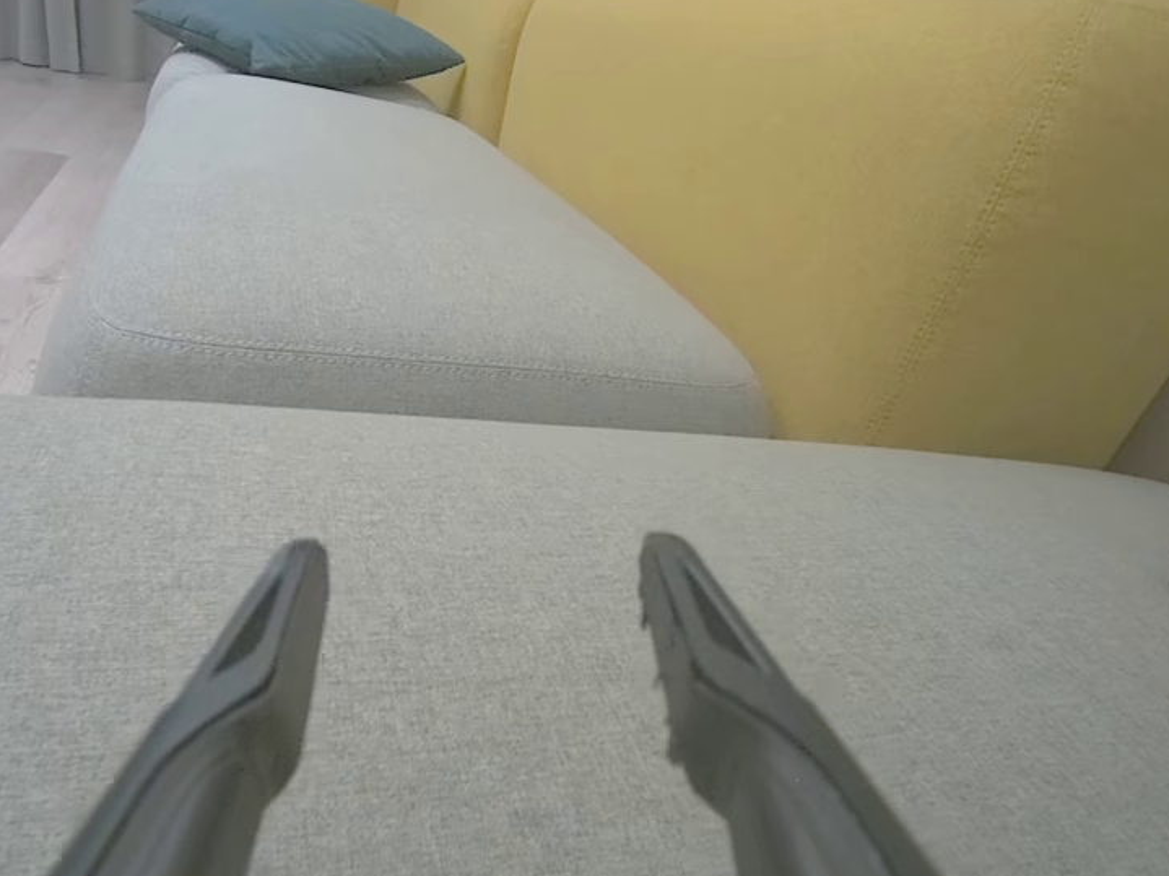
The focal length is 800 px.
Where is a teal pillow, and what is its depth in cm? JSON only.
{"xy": [293, 33], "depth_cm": 141.9}
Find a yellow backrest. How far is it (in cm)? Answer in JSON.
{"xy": [929, 155], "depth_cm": 57.4}
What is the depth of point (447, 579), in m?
0.269
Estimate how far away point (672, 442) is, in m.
0.427
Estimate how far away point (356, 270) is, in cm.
59.2
